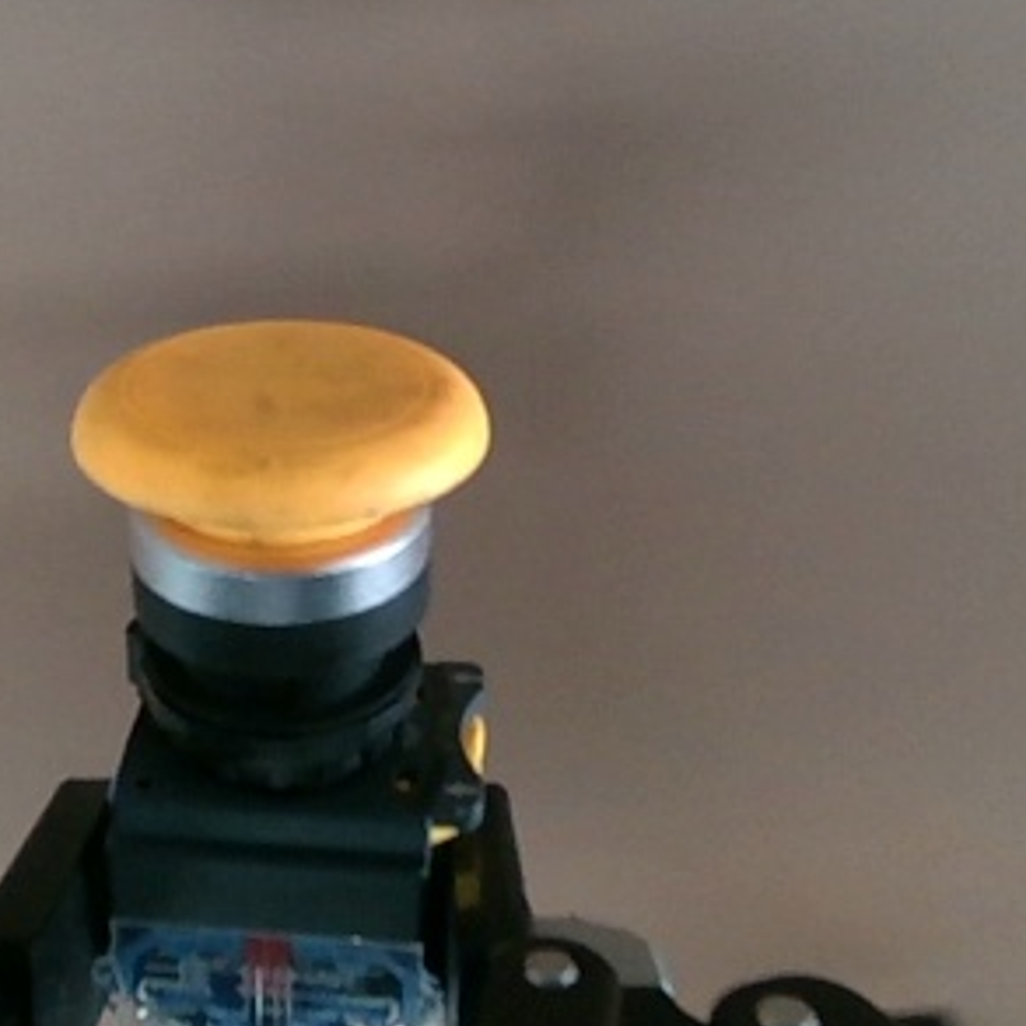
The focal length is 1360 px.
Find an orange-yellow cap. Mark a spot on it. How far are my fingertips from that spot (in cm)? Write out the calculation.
Where the fingertips would meet: pixel (287, 866), depth ≈ 16.4 cm
Orange-yellow cap: pixel (264, 435), depth ≈ 12.6 cm
Forward = object depth - fingertip depth = 12.6 - 16.4 = -3.8 cm
Right of the fingertips ≈ 0.0 cm
Down from the fingertips ≈ -5.4 cm
Distance = √(forward² + right² + down²) = √((-3.8)² + 0.0² + (-5.4)²) = 6.6 cm
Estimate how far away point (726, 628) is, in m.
0.354
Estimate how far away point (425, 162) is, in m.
0.309
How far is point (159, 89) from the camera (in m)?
0.305
